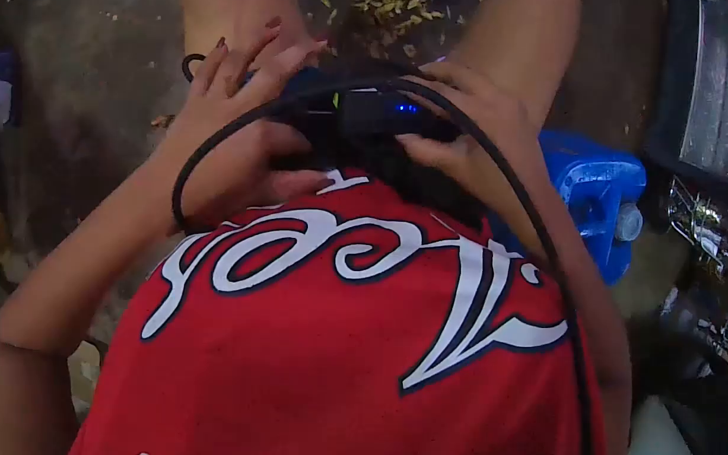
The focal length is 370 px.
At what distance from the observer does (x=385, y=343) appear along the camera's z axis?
13.9 cm

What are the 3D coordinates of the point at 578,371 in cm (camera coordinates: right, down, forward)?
(11.1, 7.1, 15.1)

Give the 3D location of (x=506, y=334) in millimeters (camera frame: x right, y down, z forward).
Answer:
(66, 48, 153)

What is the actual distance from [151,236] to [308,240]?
11.8 cm

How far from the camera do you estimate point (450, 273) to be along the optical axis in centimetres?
17.2

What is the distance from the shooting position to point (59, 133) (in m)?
0.74

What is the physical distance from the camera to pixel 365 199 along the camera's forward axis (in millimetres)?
229

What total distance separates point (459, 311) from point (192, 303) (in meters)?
0.11

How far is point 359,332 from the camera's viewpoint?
13.9 cm

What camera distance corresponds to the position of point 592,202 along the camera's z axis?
0.60 metres

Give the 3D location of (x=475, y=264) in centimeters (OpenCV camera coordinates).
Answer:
(5.7, 1.9, 18.1)

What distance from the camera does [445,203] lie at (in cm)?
30.6

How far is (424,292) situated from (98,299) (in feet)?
0.68

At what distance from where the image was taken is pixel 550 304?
16.9 cm

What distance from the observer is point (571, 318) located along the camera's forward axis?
16.7cm
